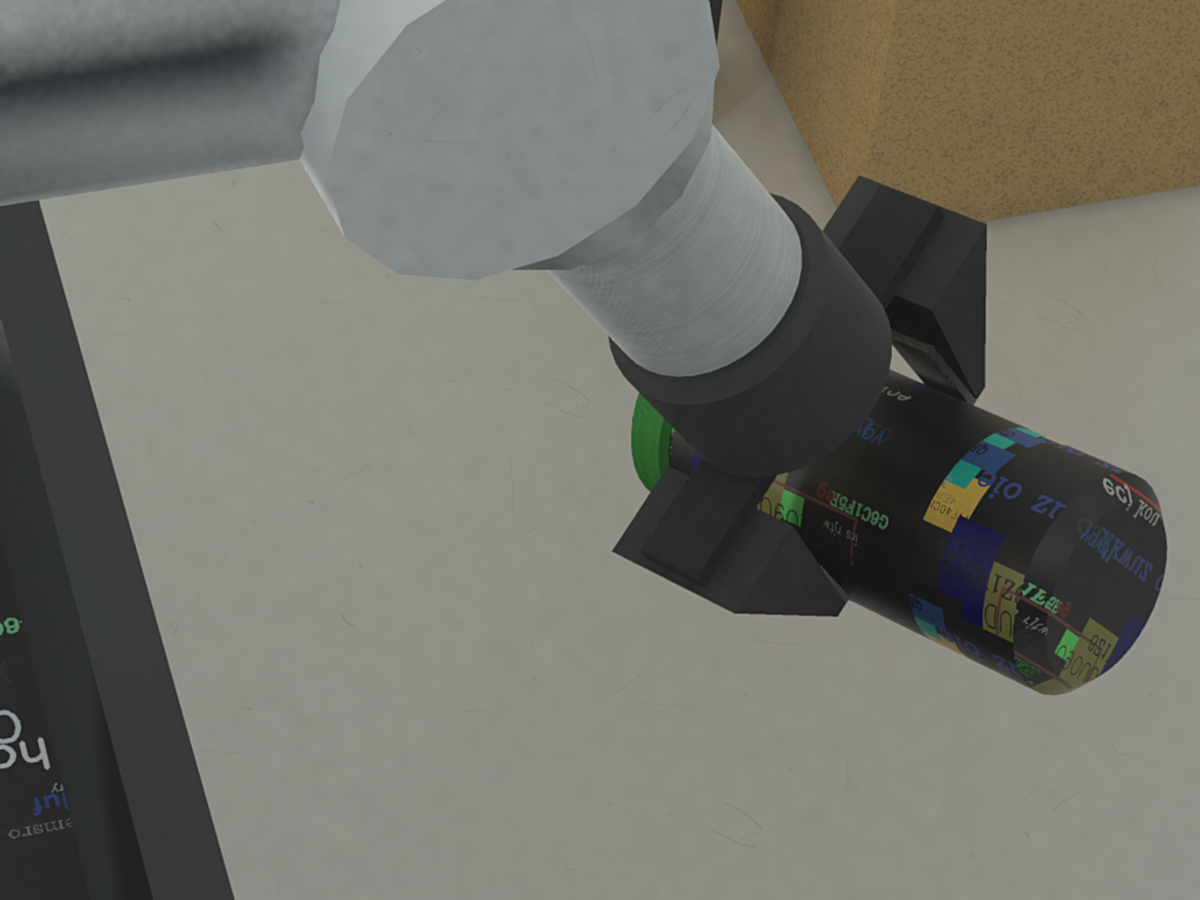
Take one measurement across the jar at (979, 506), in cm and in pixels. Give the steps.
True size ≈ 6.1 cm
Edges: (918, 633), (1020, 425)
Size in pixels = √((1020 − 918)² + (633 − 425)²) = 232 px
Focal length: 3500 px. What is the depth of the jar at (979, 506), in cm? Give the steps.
Distance = focal length × true size ÷ size in pixels = 3500 × 6.1 ÷ 232 = 92.0 cm
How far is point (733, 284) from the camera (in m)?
0.839
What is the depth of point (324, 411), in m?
2.275
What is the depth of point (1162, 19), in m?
2.333
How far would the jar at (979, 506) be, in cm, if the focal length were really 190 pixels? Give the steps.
Distance = focal length × true size ÷ size in pixels = 190 × 6.1 ÷ 232 = 5.0 cm
